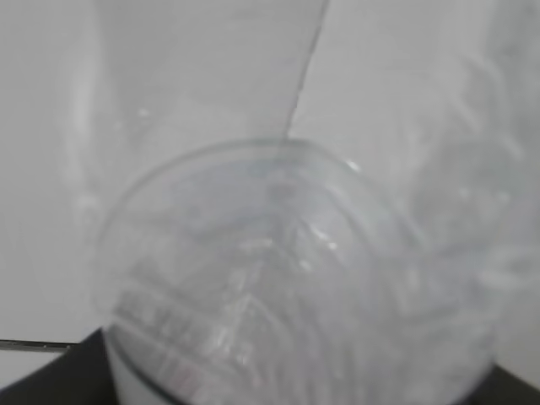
Q: What depth does the camera see the surface at (521, 332) at?
A: around 161 mm
Q: Tell me the distance between the surface at (521, 332) and the surface at (339, 148).
A: around 130 mm
Q: Is the surface at (339, 148) out past 200 mm from the camera? (yes/no)
A: yes
Q: In this picture, how far from the camera is the surface at (499, 225)?
A: around 186 mm
Q: How far away from the viewer does the surface at (521, 332) sit?
A: around 161 mm
Q: Distance, the surface at (521, 332) to the surface at (499, 225)?
A: around 47 mm
